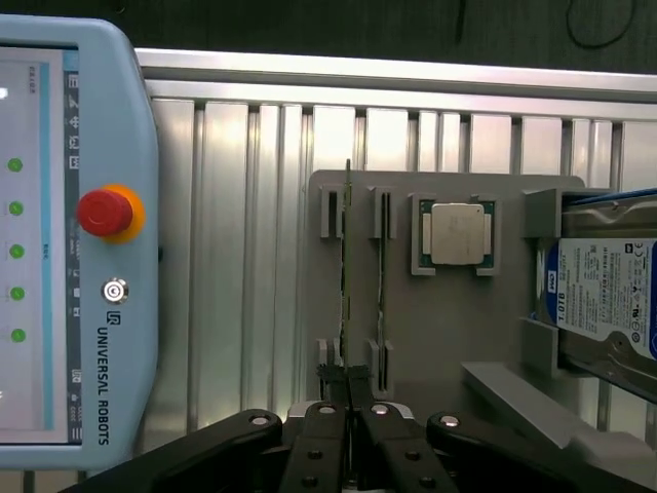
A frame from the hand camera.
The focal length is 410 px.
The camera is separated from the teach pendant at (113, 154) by 0.256 meters.
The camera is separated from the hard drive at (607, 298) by 0.224 meters.
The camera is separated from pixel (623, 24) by 1.209 meters.
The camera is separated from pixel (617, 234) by 0.217 meters.
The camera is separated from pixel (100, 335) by 0.262 meters.
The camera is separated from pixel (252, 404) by 0.304 meters.
